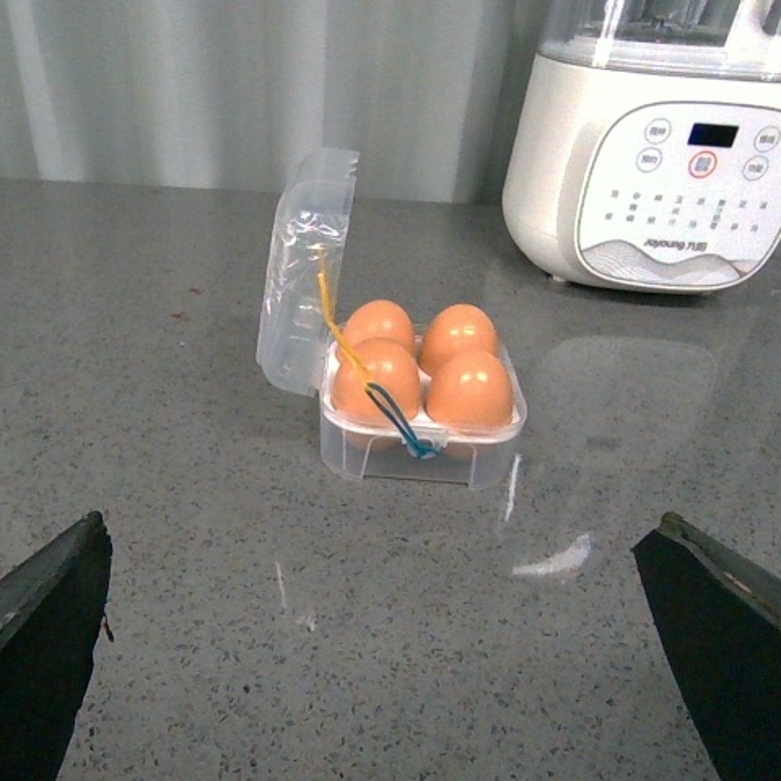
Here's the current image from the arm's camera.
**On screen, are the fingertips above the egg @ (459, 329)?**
no

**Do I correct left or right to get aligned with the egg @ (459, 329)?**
right

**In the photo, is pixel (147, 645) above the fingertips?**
no

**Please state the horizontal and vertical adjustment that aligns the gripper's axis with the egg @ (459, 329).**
64 millimeters to the right and 64 millimeters down

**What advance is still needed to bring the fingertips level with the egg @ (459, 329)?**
226 millimeters

